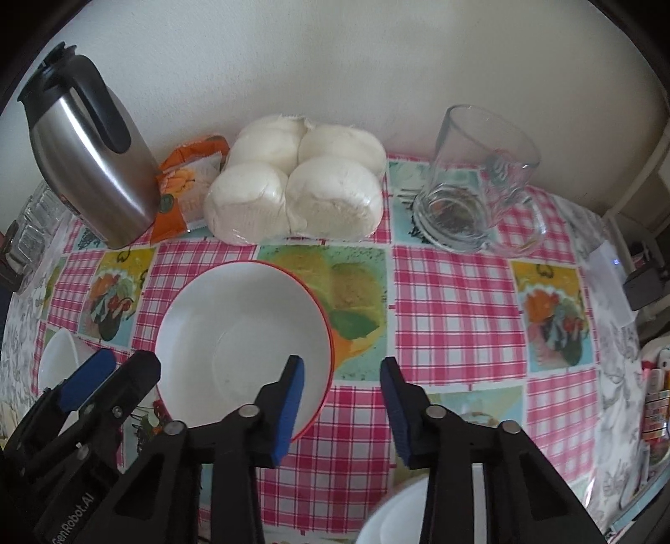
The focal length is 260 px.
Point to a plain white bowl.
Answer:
(59, 360)

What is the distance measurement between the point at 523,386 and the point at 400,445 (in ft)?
0.573

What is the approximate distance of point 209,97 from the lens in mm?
229

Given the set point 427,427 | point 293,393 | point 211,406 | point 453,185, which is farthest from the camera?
point 453,185

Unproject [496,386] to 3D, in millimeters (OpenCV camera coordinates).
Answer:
(131, 76, 176)

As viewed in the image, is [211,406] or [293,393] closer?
[293,393]

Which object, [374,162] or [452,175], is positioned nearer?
[452,175]

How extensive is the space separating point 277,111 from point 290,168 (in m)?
0.158

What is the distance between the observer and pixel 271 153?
18.6cm

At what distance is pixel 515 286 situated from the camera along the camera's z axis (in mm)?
211

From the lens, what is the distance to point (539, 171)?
279 millimetres

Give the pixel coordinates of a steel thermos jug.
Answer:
[88, 163]

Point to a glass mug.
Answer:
(477, 180)

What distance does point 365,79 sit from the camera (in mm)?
220

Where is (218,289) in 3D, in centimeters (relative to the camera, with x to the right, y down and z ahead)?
(-7.9, -0.4, 15.5)

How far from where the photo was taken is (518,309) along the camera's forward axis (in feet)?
0.662

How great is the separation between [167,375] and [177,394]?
0.014m

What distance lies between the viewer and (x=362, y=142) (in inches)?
7.45

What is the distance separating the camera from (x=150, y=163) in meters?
0.221

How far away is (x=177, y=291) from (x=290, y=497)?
20.8 centimetres
